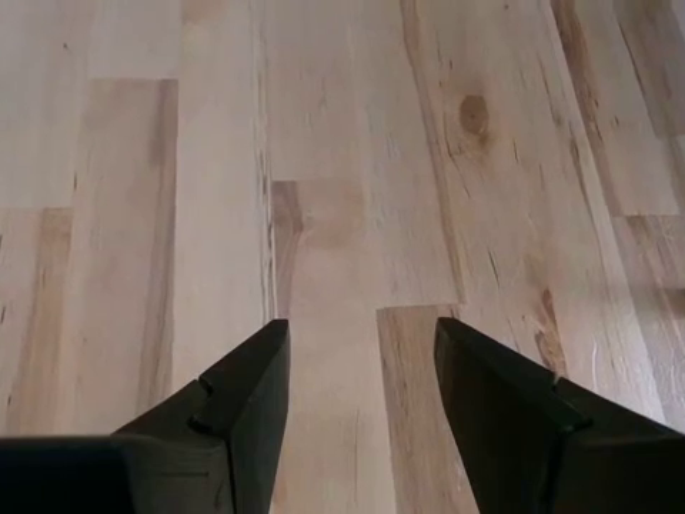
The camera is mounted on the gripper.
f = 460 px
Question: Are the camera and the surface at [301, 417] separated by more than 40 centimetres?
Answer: No

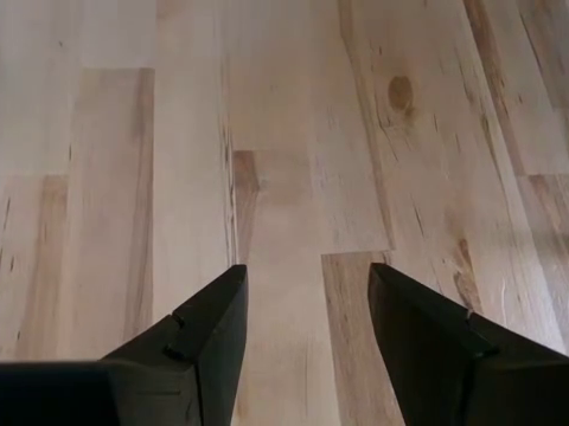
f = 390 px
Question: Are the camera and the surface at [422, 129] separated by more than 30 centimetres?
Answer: No

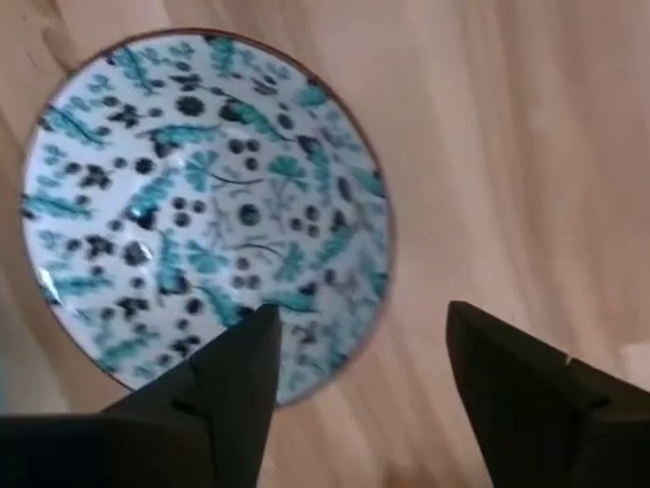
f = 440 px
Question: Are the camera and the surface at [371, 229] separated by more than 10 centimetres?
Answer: Yes

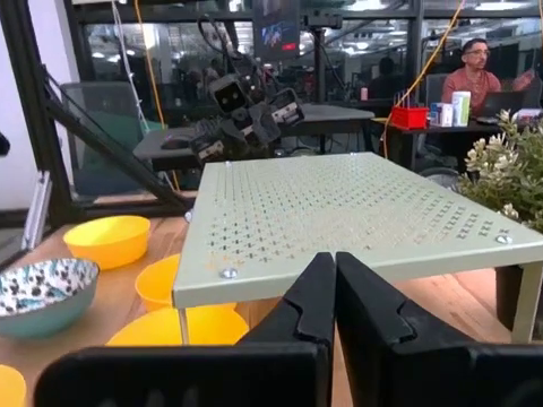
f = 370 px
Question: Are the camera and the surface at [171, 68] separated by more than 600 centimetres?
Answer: No

